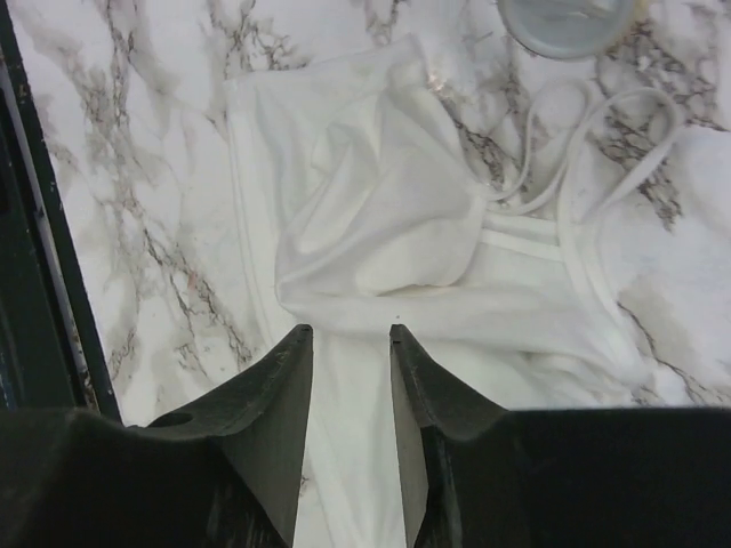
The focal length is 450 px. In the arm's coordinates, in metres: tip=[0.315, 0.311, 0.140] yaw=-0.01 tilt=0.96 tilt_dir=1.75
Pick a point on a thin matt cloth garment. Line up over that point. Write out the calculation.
Thin matt cloth garment: pixel (371, 228)
Where the gripper would land: (411, 322)
Offset right in the image ≈ -0.014 m
Offset up in the image ≈ 0.051 m
Image right, in the arm's axes = (cos(yaw), sin(yaw)) = (cos(-0.01), sin(-0.01)) = (1.000, -0.010)
Image up, in the arm's axes = (-sin(yaw), cos(yaw)) = (0.010, 1.000)
Move = offset right × image right + offset up × image up = -0.014 × (1.000, -0.010) + 0.051 × (0.010, 1.000) = (-0.013, 0.051) m
New position = tip + move = (0.315, 0.311) + (-0.013, 0.051) = (0.302, 0.362) m
Distance to move = √((-0.013)² + 0.051²) = 0.053 m
Lined up already (within 0.02 m)? 0.053 ≥ 0.02, so no
